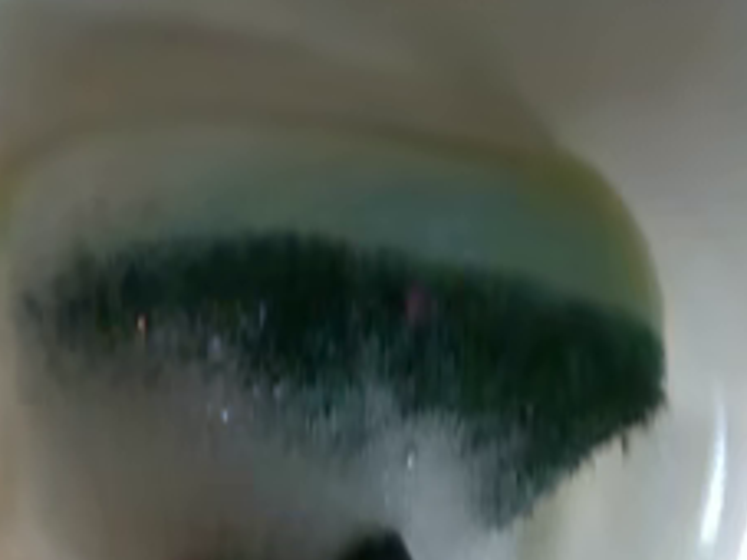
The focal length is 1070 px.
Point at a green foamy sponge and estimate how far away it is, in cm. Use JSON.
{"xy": [389, 281], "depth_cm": 11.3}
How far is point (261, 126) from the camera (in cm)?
10.8
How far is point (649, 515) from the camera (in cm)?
12.5
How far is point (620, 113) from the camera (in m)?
0.118
